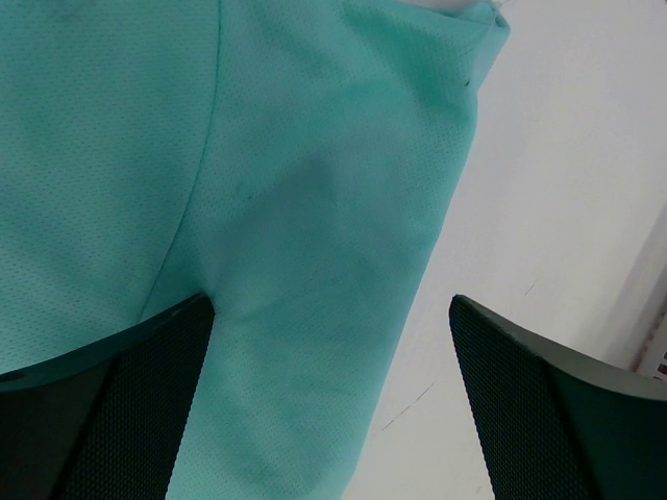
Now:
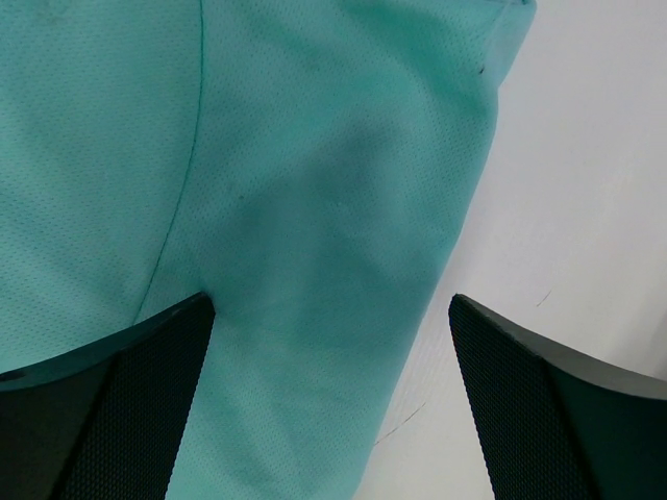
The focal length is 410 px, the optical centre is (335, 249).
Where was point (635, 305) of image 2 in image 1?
[592, 294]
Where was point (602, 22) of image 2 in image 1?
[585, 56]
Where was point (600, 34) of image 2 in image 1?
[583, 66]
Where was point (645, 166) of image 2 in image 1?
[606, 176]
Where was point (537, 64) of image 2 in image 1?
[539, 84]
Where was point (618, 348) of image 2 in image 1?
[579, 331]
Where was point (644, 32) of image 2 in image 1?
[611, 69]
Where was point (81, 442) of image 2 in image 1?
on the gripper
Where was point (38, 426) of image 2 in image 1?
on the gripper
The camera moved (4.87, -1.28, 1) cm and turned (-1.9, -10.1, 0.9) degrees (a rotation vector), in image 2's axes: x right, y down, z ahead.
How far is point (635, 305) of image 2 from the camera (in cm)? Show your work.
Same point in image 1: (592, 294)
Lens distortion: small
Corrected for the turn = (592, 294) rotated by (1.9, 10.1, -0.9) degrees = (706, 280)
Parallax in x = 706 − 635 = 71 px
Pixels from centre = 706 − 335 = 371 px
Depth = (focal length × move right − pixels from centre × move ahead) ÷ parallax = (410 × 4.87 − 371 × 1) ÷ 71 = (1996.7 − 371) ÷ 71 = 1625.7 ÷ 71 = 22.9 cm
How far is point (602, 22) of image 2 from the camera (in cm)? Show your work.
Same point in image 1: (585, 56)
Lens distortion: small
Corrected for the turn = (585, 56) rotated by (1.9, 10.1, -0.9) degrees = (700, 5)
Parallax in x = 700 − 602 = 98 px
Pixels from centre = 700 − 335 = 365 px
Depth = (focal length × move right − pixels from centre × move ahead) ÷ parallax = (410 × 4.87 − 365 × 1) ÷ 98 = (1996.7 − 365) ÷ 98 = 1631.7 ÷ 98 = 16.7 cm
